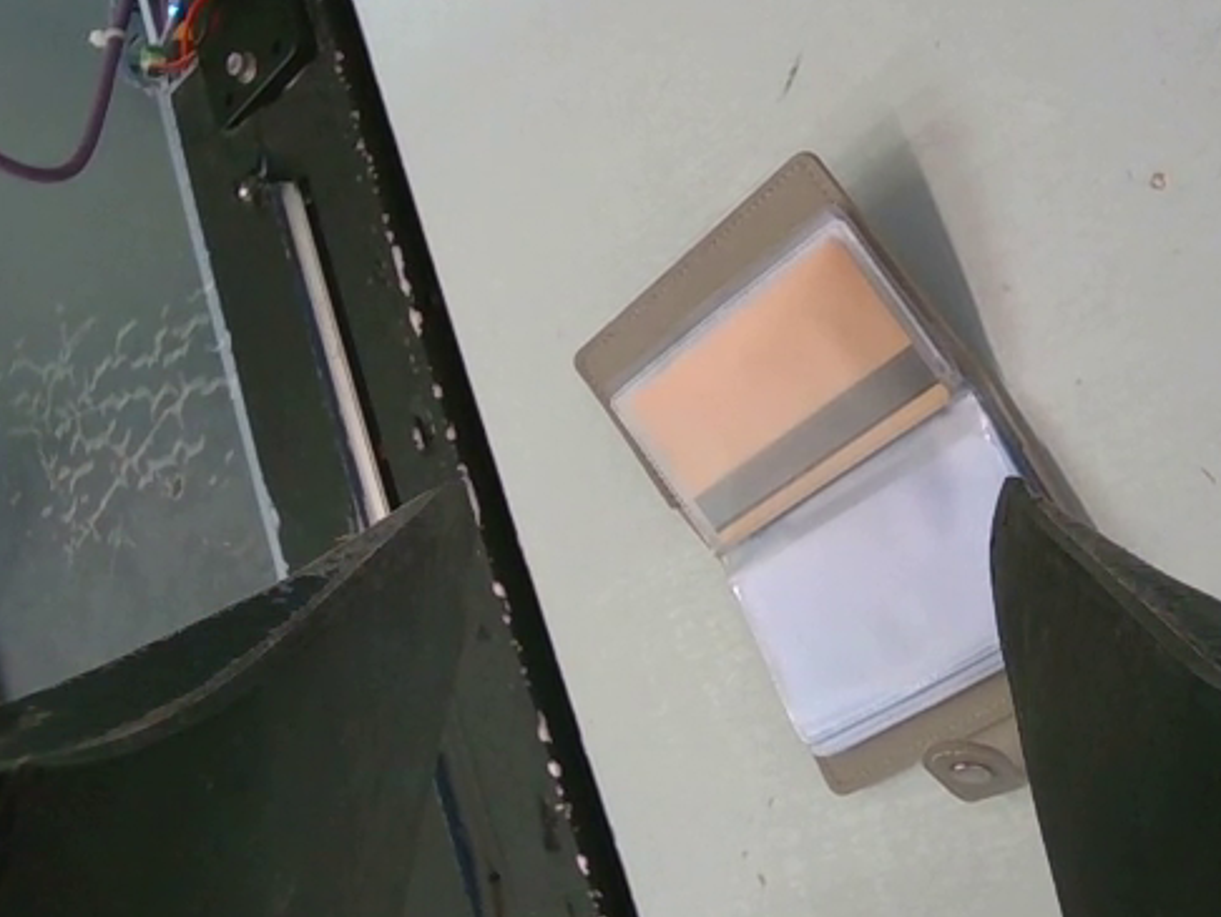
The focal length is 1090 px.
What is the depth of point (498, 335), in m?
0.403
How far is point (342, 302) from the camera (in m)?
0.453
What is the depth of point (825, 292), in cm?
29.7
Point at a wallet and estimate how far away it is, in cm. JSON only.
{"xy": [815, 420], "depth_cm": 30.7}
